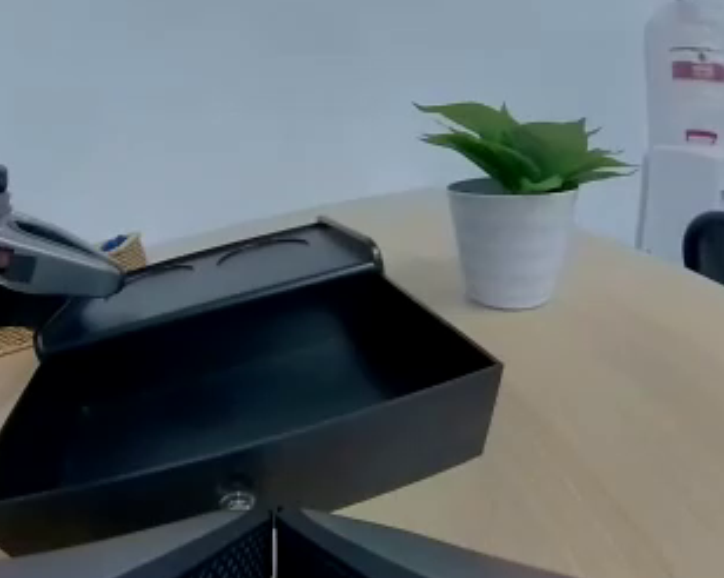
The spot at (137, 41) lies at roughly 0.663 m from the camera.
The spot at (66, 196) lies at roughly 0.722 m from the camera.
The spot at (532, 200) lies at roughly 0.253 m from the camera.
The spot at (222, 41) lies at roughly 0.725 m from the camera.
The spot at (410, 454) lies at roughly 0.145 m from the camera.
